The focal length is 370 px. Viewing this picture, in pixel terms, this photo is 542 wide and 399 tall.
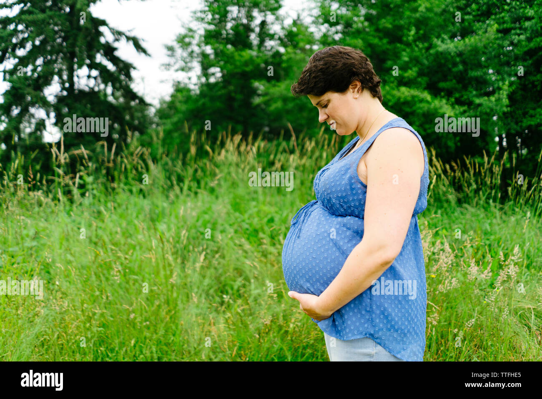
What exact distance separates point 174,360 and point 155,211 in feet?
6.58

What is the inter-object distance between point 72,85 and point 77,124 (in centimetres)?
121

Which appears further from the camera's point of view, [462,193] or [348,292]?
[462,193]

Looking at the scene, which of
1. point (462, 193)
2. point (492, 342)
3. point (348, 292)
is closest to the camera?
point (348, 292)

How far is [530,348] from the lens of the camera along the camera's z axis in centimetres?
234

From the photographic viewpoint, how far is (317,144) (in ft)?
20.5

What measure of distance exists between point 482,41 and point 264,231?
473 cm

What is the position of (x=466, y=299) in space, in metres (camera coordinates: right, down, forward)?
(1.34, 0.68, 2.51)

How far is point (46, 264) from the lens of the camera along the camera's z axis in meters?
3.03

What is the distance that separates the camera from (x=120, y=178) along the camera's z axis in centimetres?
474

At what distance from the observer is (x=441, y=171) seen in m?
3.74

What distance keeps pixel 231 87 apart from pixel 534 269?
11.0 metres

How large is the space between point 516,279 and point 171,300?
2604 millimetres

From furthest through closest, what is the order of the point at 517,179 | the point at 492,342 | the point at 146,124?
the point at 146,124
the point at 517,179
the point at 492,342

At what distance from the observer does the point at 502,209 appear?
13.0ft

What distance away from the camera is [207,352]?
2.41 metres

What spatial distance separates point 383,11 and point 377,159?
325 inches

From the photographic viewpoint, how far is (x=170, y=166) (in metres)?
4.98

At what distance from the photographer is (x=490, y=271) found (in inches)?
113

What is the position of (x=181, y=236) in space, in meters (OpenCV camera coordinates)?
(-0.80, 0.33, 3.25)

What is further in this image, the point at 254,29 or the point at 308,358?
the point at 254,29

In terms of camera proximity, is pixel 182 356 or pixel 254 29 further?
pixel 254 29

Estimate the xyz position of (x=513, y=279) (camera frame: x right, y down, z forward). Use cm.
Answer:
(161, 53, 242)
